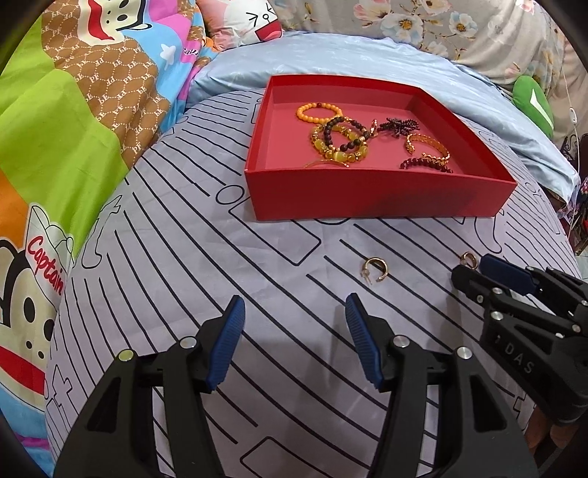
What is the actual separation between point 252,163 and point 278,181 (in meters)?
0.029

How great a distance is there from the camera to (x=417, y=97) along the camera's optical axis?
275 millimetres

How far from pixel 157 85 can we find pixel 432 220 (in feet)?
1.479

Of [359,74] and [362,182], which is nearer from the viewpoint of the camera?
[362,182]

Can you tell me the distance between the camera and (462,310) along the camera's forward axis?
126 millimetres

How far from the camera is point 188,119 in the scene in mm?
307

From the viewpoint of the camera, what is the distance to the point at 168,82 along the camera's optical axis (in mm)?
299

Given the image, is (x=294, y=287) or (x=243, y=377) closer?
(x=243, y=377)

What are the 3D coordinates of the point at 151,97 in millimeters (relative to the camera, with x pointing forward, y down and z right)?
(268, -237, -237)

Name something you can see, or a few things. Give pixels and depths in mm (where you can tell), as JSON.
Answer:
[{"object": "pale blue quilt", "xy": [367, 55], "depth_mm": 471}, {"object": "green cushion", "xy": [532, 103]}, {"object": "red tray", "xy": [367, 198], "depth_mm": 152}, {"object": "colourful cartoon blanket", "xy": [74, 128]}]

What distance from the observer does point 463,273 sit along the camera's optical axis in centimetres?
12.7

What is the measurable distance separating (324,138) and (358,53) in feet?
1.698

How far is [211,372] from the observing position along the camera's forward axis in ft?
0.212

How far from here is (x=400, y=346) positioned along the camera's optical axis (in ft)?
0.234

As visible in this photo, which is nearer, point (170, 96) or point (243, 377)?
point (243, 377)

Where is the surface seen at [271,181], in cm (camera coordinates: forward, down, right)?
(13.8, -3.6, -1.4)

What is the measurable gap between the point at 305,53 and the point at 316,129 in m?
0.424

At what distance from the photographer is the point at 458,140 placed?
0.207 m
